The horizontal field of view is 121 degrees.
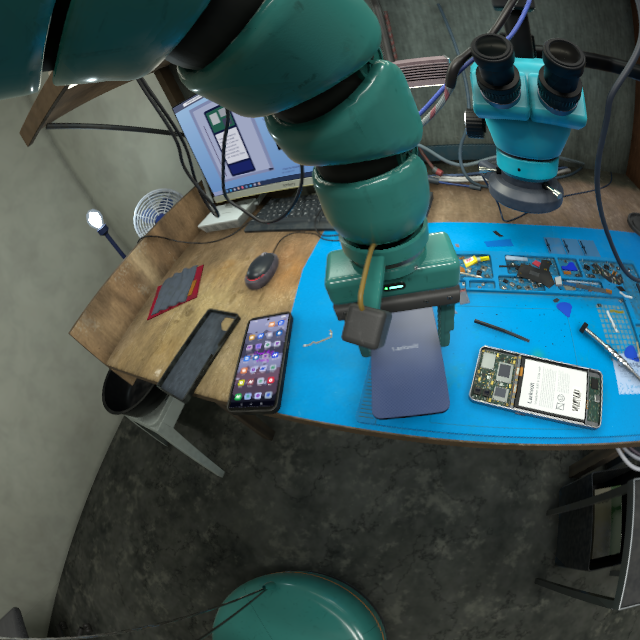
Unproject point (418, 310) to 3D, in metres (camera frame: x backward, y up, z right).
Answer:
(-0.359, 0.012, 0.121)

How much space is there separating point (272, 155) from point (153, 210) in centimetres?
51.9

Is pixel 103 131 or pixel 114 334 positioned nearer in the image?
pixel 114 334

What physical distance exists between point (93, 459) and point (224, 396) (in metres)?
1.62

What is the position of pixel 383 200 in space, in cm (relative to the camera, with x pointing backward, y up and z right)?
(-16.4, 6.9, 3.7)

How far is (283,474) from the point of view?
1.06m

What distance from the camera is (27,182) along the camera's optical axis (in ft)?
2.92

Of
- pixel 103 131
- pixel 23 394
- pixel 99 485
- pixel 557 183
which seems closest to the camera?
pixel 557 183

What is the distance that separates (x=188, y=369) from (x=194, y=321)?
0.12 metres

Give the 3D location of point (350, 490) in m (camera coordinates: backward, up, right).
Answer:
(-0.952, -0.601, 0.108)

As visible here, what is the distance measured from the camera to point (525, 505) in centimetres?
70.3

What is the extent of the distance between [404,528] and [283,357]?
809 mm

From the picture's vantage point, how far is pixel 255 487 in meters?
1.06

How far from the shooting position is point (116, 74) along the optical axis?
62 mm

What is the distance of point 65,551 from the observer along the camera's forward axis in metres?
0.95

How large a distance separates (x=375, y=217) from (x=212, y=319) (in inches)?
17.65

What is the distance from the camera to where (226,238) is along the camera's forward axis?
0.76 m

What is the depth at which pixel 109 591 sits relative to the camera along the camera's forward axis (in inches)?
31.46

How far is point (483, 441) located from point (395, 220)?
25.0 centimetres

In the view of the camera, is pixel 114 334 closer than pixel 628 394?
No

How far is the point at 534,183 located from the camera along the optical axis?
0.922ft

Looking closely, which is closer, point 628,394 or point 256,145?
point 628,394

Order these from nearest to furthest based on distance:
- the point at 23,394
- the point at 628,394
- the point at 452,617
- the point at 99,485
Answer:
the point at 628,394
the point at 452,617
the point at 23,394
the point at 99,485
